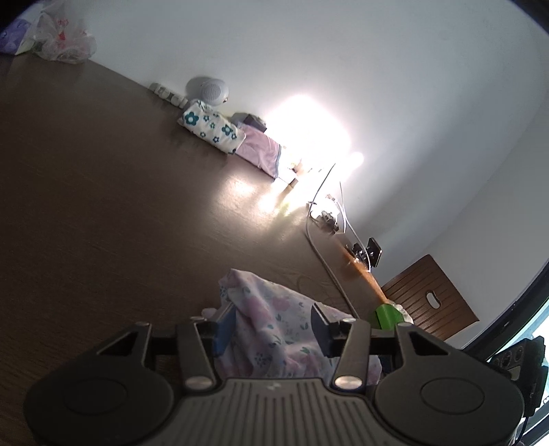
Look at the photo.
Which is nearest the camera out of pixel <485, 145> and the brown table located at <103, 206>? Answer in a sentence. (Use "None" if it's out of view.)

The brown table located at <103, 206> sits closer.

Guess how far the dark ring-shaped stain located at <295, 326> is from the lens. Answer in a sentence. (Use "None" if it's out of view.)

None

